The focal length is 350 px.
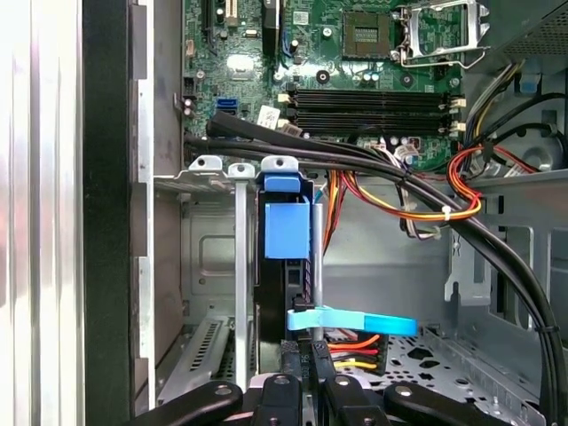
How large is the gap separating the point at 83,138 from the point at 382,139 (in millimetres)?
229

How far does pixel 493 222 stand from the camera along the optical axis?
10.58 inches

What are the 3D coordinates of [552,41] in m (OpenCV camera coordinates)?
(0.204, -0.134, 0.264)

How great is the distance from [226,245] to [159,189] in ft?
0.304

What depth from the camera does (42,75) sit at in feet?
1.004

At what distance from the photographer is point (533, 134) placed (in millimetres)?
326

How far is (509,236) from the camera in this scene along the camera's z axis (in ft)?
0.948

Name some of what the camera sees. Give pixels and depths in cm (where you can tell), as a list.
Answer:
- disk [282, 267]: 16.9 cm
- flat blue data cable [355, 322]

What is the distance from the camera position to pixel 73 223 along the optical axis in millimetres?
311

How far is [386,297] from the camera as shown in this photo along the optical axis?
0.328 meters

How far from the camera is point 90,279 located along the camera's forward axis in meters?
0.143

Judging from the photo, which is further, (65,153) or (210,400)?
(65,153)

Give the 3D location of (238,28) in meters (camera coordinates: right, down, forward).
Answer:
(-0.039, -0.162, 0.299)

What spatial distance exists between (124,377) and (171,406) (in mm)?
61

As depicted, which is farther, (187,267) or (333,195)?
(187,267)

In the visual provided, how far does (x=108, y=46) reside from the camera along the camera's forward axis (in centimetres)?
14.2

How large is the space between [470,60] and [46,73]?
372 mm

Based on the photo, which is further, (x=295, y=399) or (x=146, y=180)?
(x=146, y=180)
